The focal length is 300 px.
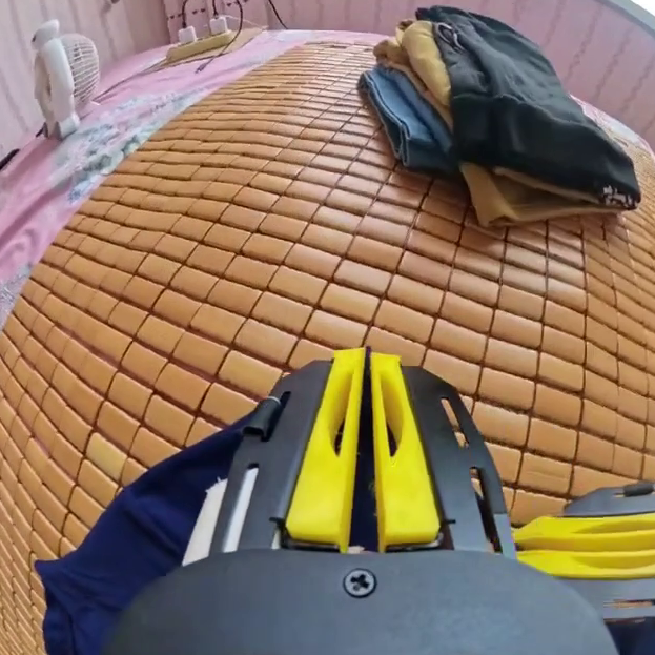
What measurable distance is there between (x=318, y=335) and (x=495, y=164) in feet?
0.673

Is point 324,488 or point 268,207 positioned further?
point 268,207

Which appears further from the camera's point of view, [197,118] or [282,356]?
[197,118]

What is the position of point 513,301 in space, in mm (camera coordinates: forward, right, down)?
(206, 148, -24)

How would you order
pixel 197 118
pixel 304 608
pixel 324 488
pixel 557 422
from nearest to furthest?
pixel 304 608 → pixel 324 488 → pixel 557 422 → pixel 197 118

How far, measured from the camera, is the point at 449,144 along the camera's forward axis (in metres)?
0.219

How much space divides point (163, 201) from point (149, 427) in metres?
0.236

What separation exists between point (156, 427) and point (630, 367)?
0.391m

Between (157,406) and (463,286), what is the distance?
0.247 metres

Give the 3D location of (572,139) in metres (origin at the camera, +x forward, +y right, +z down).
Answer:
(0.180, 0.216, -0.183)

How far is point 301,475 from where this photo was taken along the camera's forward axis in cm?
7.0

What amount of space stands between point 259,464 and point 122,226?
0.328 m

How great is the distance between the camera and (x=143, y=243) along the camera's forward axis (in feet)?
0.858

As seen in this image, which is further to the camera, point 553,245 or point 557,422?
point 553,245

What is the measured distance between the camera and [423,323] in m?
0.204

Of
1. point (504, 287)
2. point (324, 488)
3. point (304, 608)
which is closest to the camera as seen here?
point (304, 608)

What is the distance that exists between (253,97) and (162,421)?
47.3cm

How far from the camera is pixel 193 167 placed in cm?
30.8

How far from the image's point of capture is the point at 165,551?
5.39 inches

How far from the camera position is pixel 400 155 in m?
0.272

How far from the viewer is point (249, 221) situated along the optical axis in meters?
0.259

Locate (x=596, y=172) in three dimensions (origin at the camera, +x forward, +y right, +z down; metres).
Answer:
(0.189, 0.255, -0.161)

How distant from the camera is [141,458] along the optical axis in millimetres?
177
